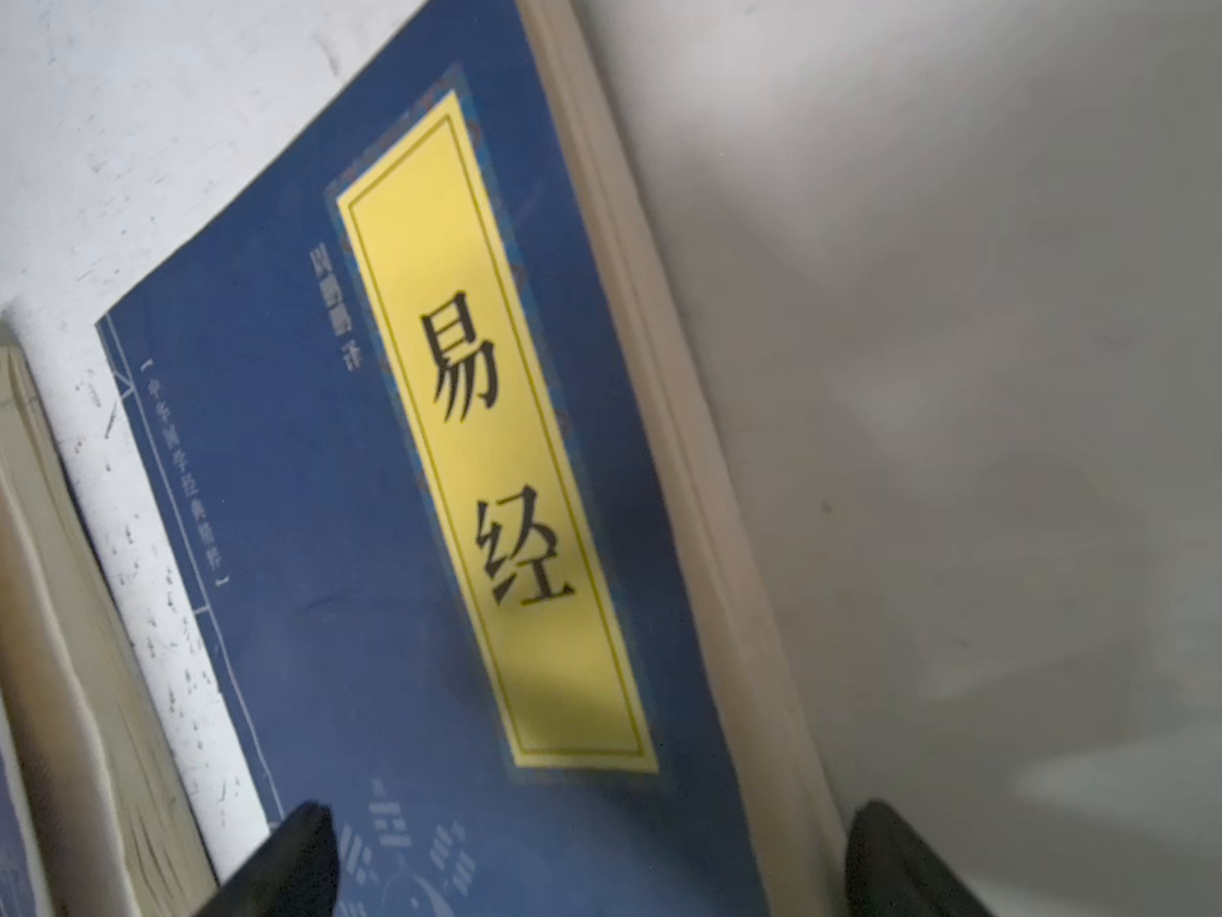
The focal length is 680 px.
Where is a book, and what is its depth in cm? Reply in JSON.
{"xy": [133, 880], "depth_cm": 16.6}
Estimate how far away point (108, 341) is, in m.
0.152
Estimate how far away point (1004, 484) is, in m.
0.085
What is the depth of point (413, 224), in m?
0.100
